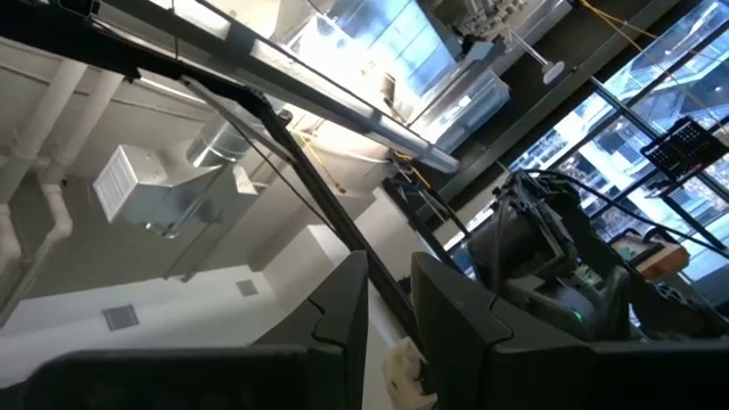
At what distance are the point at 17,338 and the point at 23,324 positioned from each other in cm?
9.9

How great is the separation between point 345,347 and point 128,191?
2623 mm

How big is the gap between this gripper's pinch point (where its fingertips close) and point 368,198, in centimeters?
415.9

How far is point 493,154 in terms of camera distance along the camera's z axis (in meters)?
4.544

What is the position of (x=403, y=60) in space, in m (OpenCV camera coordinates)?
(0.331, -1.149, 2.958)

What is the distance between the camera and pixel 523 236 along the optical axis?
0.302 metres

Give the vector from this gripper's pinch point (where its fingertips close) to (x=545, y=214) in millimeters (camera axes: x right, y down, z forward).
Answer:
(143, -10, 200)

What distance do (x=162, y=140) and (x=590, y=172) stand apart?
13.939 ft

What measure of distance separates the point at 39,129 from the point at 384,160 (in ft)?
10.257

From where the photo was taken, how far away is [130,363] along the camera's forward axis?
3.4 cm

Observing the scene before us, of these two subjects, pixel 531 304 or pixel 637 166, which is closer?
pixel 531 304

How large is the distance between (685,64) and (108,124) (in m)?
5.049

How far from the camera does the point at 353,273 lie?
0.087 metres

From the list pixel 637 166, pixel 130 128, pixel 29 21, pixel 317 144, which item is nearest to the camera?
pixel 29 21

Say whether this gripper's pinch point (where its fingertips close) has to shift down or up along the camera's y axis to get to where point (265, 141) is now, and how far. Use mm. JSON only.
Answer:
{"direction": "up", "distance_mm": 160}

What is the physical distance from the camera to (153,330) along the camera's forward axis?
3180 mm

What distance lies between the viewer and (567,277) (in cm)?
28.3

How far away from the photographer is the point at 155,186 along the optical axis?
7.686 ft

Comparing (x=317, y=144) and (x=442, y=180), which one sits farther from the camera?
(x=442, y=180)

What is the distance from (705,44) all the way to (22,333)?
6305mm

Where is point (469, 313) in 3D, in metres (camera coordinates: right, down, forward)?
(0.020, 0.021, 0.070)

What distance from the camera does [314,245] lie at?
161.30 inches

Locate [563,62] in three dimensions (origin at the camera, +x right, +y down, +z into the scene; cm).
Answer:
(230.4, -163.1, 420.5)

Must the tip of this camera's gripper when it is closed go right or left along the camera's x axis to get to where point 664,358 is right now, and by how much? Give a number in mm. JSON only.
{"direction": "right", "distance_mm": 19}

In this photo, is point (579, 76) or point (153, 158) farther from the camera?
point (579, 76)

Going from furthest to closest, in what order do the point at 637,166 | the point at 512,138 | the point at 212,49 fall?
the point at 512,138 > the point at 637,166 > the point at 212,49

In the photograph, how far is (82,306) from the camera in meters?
2.868
